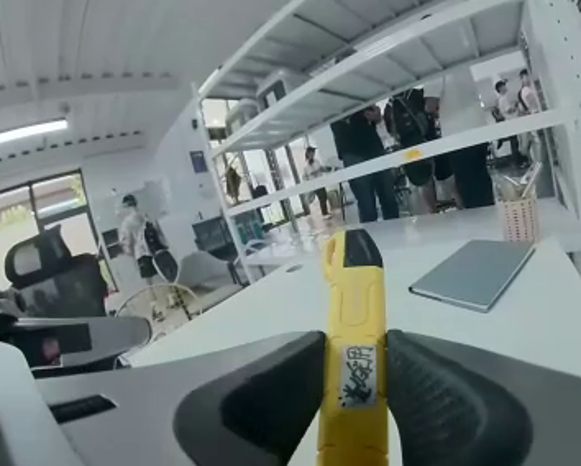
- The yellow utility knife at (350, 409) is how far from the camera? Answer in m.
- Around 0.09 m
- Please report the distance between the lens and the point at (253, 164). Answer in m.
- Around 6.30 m
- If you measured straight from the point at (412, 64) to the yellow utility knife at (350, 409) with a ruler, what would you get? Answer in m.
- Around 1.38 m
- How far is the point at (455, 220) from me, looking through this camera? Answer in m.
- Around 1.10 m
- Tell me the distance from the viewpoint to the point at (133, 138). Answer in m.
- Around 4.32 m
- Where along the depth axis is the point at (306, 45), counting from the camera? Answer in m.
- Around 1.34 m
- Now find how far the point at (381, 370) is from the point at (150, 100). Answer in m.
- Around 4.18 m
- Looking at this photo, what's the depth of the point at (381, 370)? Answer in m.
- Around 0.10 m
